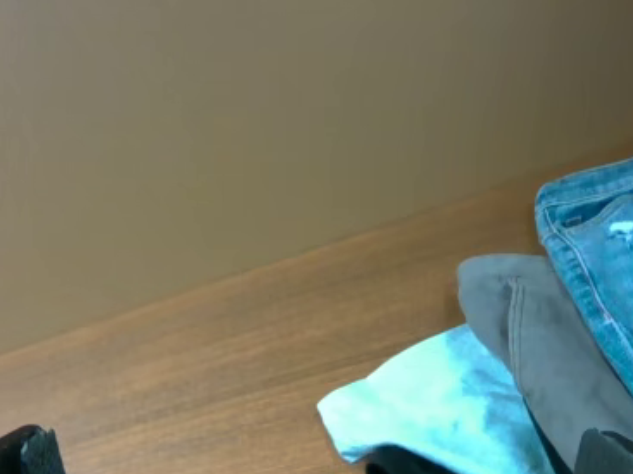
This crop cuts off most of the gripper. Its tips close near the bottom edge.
| TCP to the pale-blue cloth @ (437, 405) along tool axis | 20.4 centimeters. |
| the grey garment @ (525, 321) offset left or right of the gripper | 11.4 centimeters to the right. |
| TCP approach offset of the grey garment | 19.6 centimeters. |
| the pale-blue cloth @ (437, 405) left-right relation to gripper | Right. |
